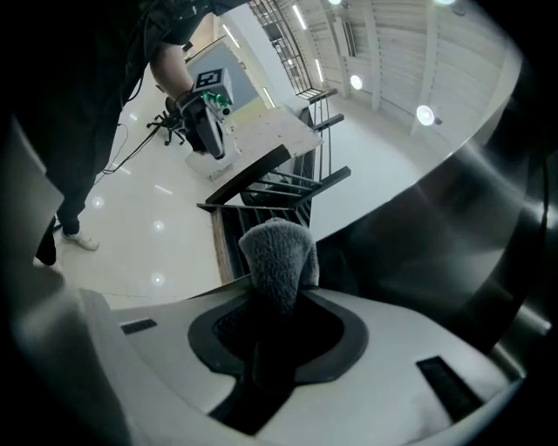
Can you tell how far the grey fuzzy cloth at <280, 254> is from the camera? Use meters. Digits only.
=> 0.086
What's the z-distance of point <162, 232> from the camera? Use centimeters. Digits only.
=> 94.2
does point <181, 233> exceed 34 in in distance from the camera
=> Yes.
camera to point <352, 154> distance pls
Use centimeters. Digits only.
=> 310.6
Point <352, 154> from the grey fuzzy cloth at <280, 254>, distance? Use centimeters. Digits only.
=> 402.8
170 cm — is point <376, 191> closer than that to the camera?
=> No.
